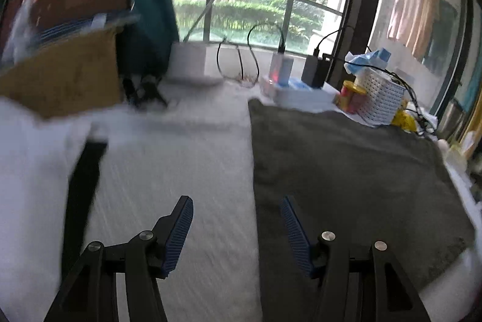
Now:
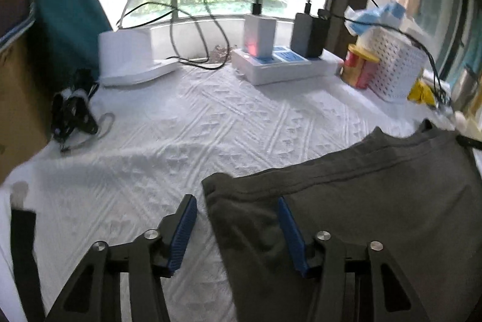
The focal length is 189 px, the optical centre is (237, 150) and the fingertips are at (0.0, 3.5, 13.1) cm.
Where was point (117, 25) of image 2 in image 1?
[184, 39]
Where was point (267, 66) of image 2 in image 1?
[284, 90]
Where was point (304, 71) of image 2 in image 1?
[309, 96]
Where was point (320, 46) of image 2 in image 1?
[322, 80]
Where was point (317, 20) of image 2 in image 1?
[321, 62]
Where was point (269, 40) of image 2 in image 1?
[287, 73]
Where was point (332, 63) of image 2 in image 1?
[331, 93]
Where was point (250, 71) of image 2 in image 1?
[272, 92]
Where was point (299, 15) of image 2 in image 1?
[310, 57]
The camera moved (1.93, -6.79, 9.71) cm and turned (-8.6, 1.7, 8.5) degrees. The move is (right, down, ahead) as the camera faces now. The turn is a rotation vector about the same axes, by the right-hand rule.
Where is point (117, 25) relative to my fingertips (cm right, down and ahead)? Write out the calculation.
Match in image 1: (184, 39)
Lens distortion: too large to triangulate
Depth by eye ≈ 17.9 cm
Right of the camera ≈ -16.6 cm
Down from the camera ≈ -17.3 cm
Offset = (right, down, depth) − fingertips = (-16.6, -17.3, 17.9) − (0.0, 3.5, 13.1) = (-16.6, -20.8, 4.8) cm
Between the fingers? no
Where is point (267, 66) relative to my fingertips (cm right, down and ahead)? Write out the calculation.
Match in image 1: (284, 90)
Lens distortion: too large to triangulate
Depth by eye ≈ 21.0 cm
Right of the camera ≈ 3.7 cm
Down from the camera ≈ -10.1 cm
Offset = (right, down, depth) − fingertips = (3.7, -10.1, 21.0) − (0.0, 3.5, 13.1) = (3.7, -13.6, 7.9) cm
Between the fingers? no
